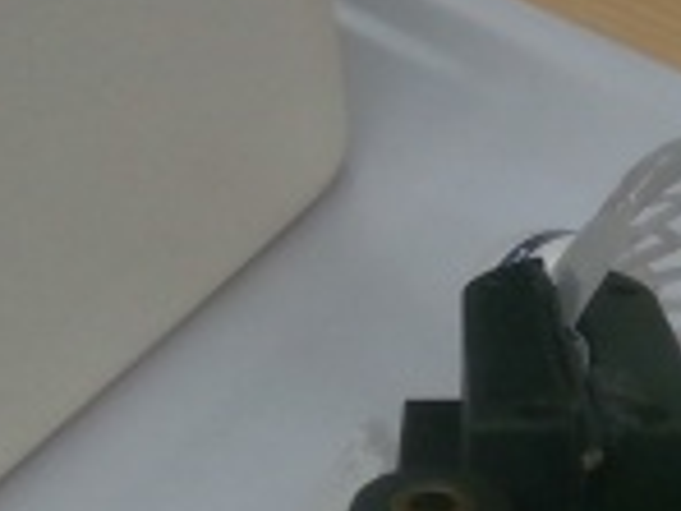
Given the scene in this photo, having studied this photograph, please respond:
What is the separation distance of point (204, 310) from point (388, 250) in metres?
0.062

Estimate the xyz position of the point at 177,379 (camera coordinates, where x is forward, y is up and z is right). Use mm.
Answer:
(311, -38, -49)

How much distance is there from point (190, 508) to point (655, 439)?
0.224 metres

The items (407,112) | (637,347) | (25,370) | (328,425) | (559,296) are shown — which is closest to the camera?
(637,347)

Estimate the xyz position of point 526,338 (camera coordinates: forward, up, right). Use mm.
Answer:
(93, -8, 18)

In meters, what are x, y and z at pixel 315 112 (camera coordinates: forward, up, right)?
(0.310, 0.043, -0.007)

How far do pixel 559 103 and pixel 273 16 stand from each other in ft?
0.441

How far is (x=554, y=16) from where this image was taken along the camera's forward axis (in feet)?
1.297

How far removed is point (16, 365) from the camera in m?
0.265

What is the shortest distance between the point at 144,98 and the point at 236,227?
0.222 feet

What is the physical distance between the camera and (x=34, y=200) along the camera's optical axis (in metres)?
0.241

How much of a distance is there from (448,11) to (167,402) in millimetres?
198

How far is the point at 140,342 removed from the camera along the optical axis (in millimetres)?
302

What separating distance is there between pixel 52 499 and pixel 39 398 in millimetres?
33

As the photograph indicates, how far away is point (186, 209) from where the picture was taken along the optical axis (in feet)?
0.936

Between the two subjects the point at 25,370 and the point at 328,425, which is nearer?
the point at 25,370

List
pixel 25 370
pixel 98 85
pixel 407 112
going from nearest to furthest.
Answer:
pixel 98 85, pixel 25 370, pixel 407 112

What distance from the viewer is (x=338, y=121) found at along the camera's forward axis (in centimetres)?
32.6

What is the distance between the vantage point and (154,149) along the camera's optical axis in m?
0.262

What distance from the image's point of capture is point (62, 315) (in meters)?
0.269

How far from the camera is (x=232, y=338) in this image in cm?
31.8

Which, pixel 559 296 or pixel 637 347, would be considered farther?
pixel 559 296

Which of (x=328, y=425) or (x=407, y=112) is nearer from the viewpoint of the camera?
(x=328, y=425)
